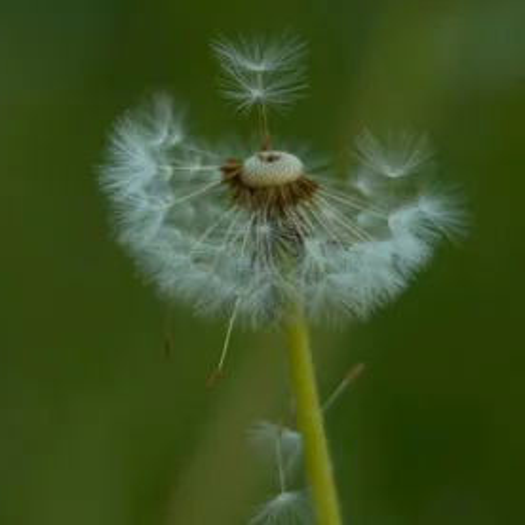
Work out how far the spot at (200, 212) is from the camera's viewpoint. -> 14.8 inches
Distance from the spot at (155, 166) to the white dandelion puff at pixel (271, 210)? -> 1.6 inches
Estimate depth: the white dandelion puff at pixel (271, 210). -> 13.7 inches
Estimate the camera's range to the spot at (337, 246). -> 14.0 inches
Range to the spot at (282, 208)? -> 13.7 inches
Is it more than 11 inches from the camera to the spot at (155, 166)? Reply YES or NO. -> YES
